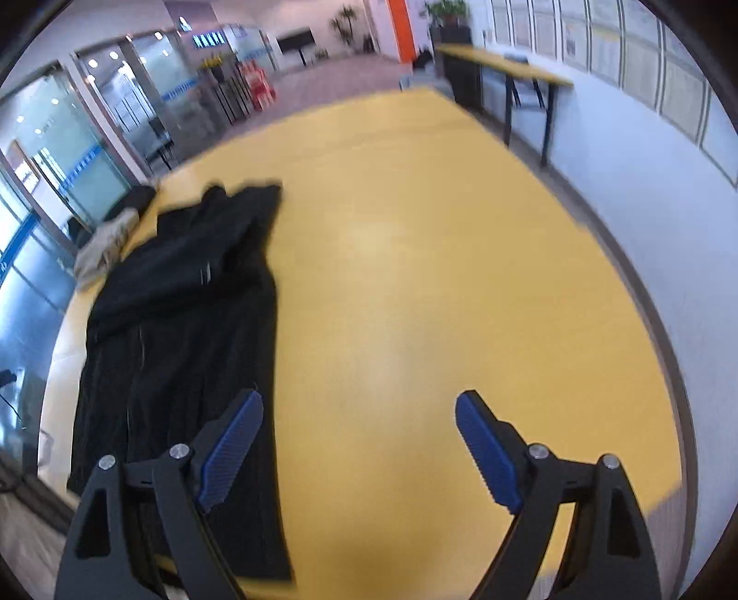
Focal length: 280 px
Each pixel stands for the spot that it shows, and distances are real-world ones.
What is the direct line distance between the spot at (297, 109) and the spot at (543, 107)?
3.309m
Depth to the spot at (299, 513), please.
0.249m
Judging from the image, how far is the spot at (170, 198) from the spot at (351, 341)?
0.861m
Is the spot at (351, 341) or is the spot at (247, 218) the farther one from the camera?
the spot at (247, 218)
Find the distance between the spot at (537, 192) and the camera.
0.414m
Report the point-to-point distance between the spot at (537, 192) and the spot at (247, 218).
0.526m
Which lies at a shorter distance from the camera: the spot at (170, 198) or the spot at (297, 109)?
the spot at (170, 198)
